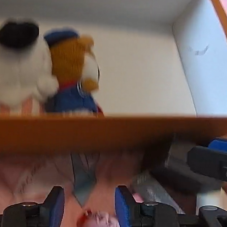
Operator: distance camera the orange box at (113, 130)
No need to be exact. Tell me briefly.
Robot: Maybe 21 cm.
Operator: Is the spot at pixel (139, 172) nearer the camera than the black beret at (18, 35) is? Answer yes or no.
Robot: no
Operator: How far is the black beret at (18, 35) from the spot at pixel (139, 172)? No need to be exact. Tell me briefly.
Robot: Straight line: 19 cm.
